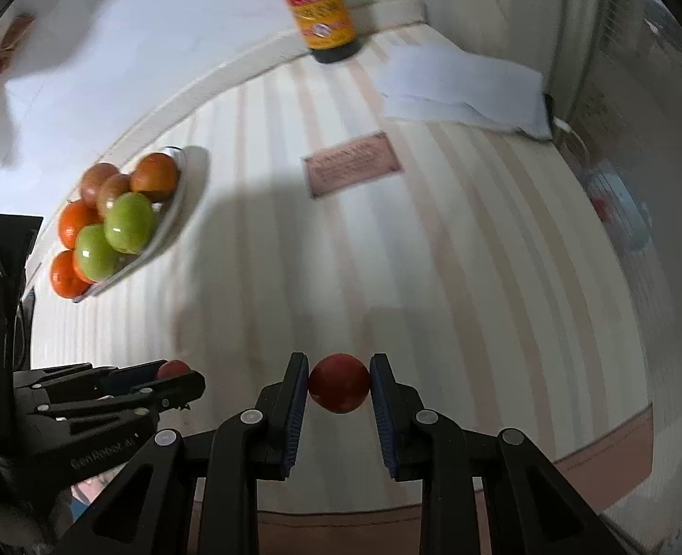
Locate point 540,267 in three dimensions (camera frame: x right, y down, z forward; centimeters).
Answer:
(13.4, -0.8, 16.2)

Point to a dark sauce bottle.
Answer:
[323, 12]

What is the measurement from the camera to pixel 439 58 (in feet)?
0.674

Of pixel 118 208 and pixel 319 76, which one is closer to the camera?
pixel 118 208

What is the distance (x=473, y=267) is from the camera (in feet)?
0.577

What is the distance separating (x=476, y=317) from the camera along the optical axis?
0.167m

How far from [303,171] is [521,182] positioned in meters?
0.180

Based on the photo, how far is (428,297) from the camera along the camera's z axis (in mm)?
179

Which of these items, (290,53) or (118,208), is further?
(290,53)

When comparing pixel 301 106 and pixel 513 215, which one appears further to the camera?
pixel 301 106

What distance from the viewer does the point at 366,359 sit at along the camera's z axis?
0.588ft

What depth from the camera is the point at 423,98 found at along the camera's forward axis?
0.211 meters

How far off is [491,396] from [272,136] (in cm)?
29.3

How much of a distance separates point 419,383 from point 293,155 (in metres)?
0.216

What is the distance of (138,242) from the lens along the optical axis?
0.219 metres

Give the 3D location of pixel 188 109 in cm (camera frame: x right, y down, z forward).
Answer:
(-22.7, -25.4, 33.8)

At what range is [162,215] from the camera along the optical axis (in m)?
0.248

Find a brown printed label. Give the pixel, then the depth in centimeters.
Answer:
[351,163], 22.6 centimeters

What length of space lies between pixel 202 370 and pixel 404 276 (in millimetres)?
176
